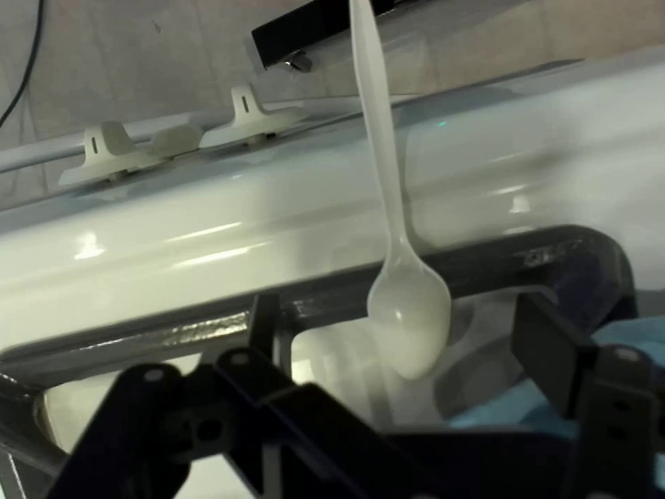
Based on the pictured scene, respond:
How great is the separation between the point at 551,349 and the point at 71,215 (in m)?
0.18

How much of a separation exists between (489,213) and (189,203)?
4.50 inches

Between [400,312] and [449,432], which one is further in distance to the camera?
[400,312]

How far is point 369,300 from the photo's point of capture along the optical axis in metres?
0.19

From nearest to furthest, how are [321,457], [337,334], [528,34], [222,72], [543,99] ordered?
[321,457]
[543,99]
[337,334]
[528,34]
[222,72]

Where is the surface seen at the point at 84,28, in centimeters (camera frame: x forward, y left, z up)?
(116.0, 57.9, 51.5)

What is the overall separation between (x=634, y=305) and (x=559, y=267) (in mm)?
32

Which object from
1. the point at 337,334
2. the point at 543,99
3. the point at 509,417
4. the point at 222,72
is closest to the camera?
the point at 509,417

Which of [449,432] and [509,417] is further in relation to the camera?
[509,417]

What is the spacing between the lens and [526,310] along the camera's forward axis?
15.7cm

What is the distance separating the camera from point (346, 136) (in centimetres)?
20.4

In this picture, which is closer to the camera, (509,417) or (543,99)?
(509,417)

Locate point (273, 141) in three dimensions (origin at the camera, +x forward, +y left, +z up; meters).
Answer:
(0.244, 0.028, 0.052)

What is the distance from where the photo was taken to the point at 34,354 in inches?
8.11

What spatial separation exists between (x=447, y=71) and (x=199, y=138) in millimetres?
914

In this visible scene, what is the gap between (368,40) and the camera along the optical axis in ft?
0.53

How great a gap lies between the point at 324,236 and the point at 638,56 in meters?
0.13

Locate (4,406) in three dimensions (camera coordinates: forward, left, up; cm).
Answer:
(19.7, 13.2, -6.3)

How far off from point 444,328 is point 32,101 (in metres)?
1.31

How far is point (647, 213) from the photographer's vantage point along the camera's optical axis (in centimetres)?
19.1

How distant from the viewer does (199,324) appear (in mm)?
201

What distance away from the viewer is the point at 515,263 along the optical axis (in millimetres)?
192

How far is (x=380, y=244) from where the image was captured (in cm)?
19.6
